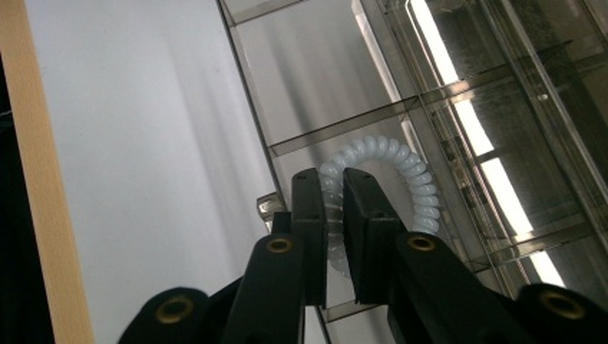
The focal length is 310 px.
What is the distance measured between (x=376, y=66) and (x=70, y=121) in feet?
0.706

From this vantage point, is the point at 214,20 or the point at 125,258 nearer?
the point at 125,258

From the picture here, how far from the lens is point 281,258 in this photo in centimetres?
6.5

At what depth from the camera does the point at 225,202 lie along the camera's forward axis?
203 millimetres

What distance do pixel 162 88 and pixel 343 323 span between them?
0.197m

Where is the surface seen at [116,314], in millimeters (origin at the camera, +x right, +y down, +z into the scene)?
(-115, 88, 191)

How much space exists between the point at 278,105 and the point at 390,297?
16.6 cm

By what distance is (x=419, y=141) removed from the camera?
0.197 meters

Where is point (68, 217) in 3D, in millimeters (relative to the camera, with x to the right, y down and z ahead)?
(-167, 32, 220)

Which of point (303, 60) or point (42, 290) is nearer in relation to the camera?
point (303, 60)

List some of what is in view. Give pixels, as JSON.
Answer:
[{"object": "smoky clear compartment box", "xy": [458, 92]}, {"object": "white spiral hair tie", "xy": [387, 178]}]

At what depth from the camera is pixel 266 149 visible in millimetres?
210

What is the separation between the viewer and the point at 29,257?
0.250 metres

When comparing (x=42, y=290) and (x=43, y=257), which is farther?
(x=42, y=290)

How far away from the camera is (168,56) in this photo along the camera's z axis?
0.221 metres

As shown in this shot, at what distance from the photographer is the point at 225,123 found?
0.699ft

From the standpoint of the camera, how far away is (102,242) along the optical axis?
199 mm

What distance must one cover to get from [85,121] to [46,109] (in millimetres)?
50
